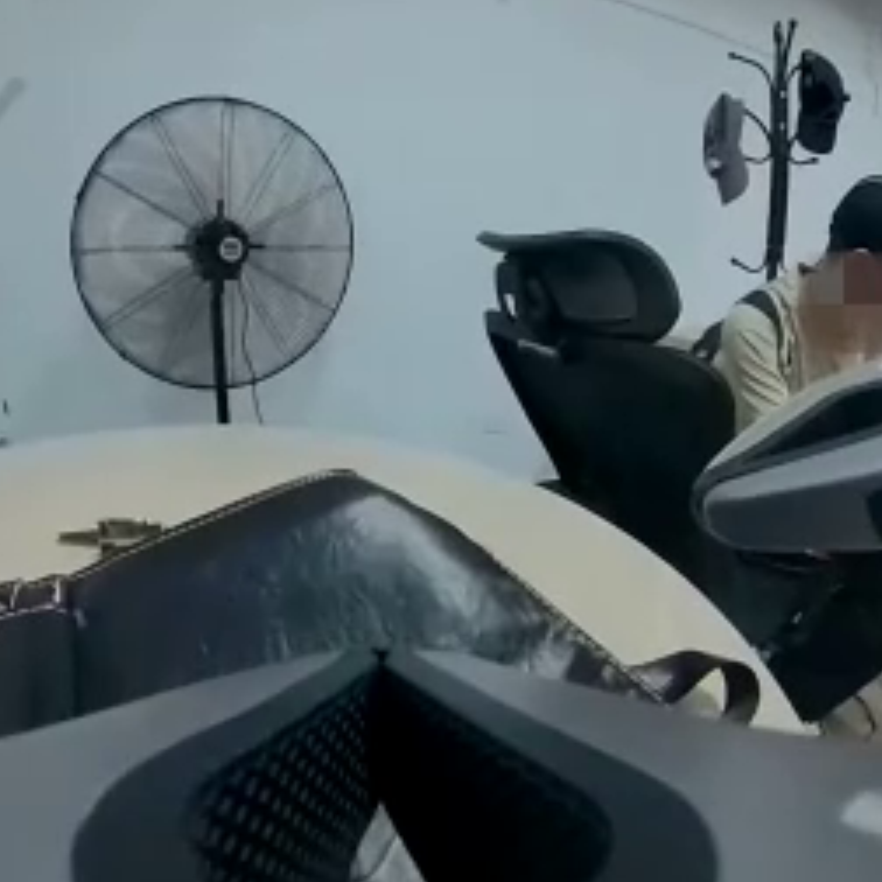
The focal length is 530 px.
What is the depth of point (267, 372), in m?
1.47
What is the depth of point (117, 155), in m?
1.14
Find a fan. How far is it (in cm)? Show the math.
Pixel: (211, 243)
Edges: (112, 143), (314, 346)
Span in the image = √((314 - 112)² + (346 - 143)²) = 286 px
True span ≈ 74.3 cm
Distance = focal length · true span / span in the image = 530 · 74.3 / 286 = 137.7 cm
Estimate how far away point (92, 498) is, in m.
0.55
